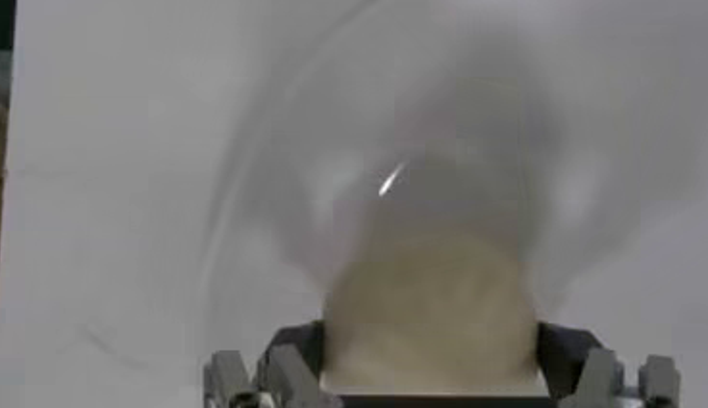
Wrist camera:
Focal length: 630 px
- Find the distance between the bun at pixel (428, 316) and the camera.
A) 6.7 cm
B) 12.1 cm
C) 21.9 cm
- C) 21.9 cm
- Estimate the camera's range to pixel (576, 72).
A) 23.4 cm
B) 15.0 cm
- A) 23.4 cm
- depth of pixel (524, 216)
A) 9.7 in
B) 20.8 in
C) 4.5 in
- A) 9.7 in
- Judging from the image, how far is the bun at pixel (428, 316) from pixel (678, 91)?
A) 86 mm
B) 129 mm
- B) 129 mm
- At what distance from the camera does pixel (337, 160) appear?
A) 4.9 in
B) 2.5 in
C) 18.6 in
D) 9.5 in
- D) 9.5 in
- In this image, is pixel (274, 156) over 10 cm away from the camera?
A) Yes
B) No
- A) Yes
